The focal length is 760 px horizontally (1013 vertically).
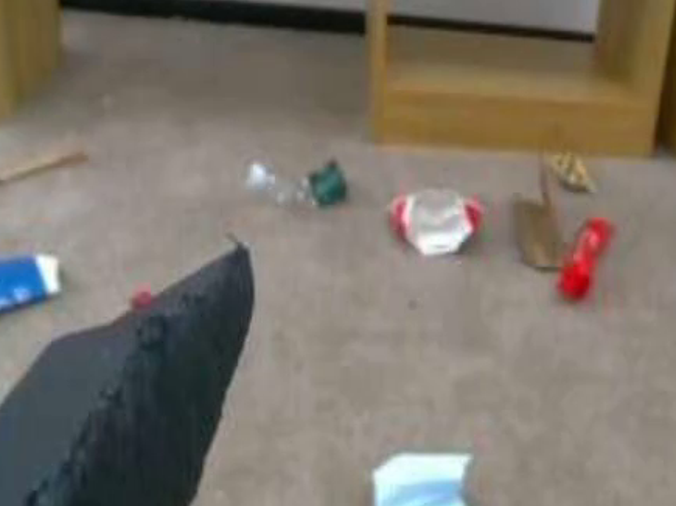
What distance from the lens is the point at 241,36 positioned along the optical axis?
194.2 cm

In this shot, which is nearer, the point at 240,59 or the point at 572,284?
the point at 572,284

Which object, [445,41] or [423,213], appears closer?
[423,213]

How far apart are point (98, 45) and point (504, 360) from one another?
1.225 m

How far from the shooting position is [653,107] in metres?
1.420

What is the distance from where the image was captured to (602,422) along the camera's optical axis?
845 millimetres

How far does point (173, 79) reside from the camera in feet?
5.466

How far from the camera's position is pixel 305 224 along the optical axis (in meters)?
1.205

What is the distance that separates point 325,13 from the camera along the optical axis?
6.583ft

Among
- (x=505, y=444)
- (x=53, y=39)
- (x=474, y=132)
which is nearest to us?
(x=505, y=444)

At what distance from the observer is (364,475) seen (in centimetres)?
78.9

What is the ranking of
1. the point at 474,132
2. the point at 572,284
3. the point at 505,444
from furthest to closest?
the point at 474,132 > the point at 572,284 > the point at 505,444

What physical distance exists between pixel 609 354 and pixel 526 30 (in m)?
1.203

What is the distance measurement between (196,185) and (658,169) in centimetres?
87.2

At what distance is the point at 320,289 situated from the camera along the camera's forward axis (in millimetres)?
1057

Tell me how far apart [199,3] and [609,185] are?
113.3 cm

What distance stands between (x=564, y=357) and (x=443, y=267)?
23.2cm

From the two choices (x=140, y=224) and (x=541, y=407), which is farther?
(x=140, y=224)

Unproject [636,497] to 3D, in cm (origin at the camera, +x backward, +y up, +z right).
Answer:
(-75.4, -19.8, 31.8)

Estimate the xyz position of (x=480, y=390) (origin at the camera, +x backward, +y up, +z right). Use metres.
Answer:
(-0.892, -0.125, 0.174)

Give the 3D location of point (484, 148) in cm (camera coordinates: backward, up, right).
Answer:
(-144.8, 15.6, 28.7)

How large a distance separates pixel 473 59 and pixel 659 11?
0.398m

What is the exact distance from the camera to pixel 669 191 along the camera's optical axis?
4.408 feet
